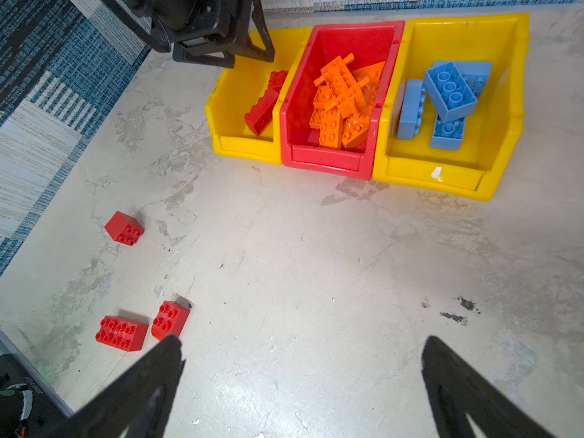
Given point [280, 287] and point [475, 374], return the one closer to the camera. Tell me briefly. -> Point [475, 374], it seems.
Given point [105, 409] and point [11, 185], return the one closer to the camera. Tell me briefly. -> Point [105, 409], it seems.
Given point [106, 65] and point [114, 153], return the one closer to the camera. Tell me briefly. -> Point [114, 153], it seems.
